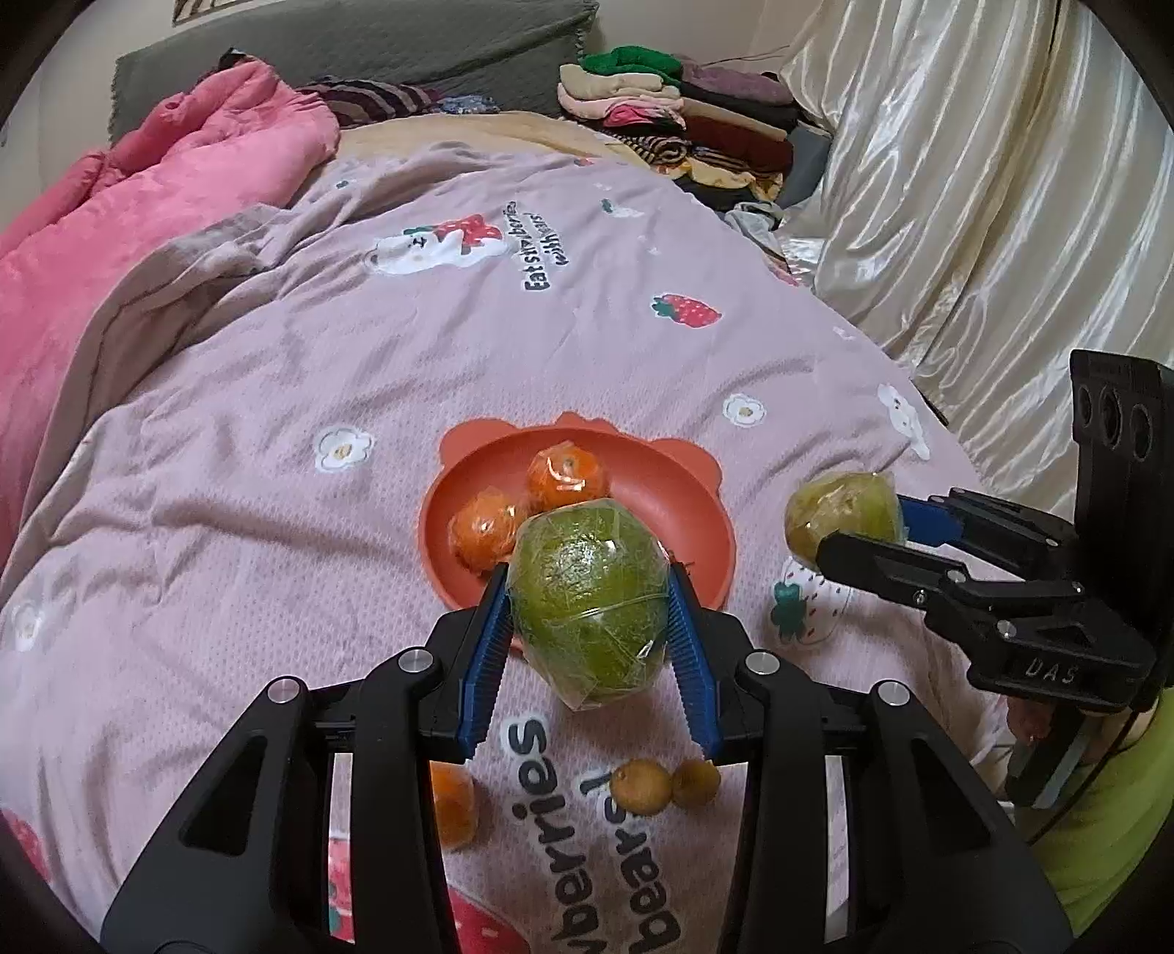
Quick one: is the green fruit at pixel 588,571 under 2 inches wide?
yes
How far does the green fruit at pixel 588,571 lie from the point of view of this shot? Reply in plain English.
Measured from the camera, the green fruit at pixel 588,571 is 4.0 inches away.
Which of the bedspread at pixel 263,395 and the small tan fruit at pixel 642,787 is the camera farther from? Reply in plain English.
Of the two, the bedspread at pixel 263,395 and the small tan fruit at pixel 642,787, the farther is the bedspread.
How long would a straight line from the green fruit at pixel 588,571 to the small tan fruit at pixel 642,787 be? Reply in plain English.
As the crow flies, the green fruit at pixel 588,571 to the small tan fruit at pixel 642,787 is 4.8 inches.
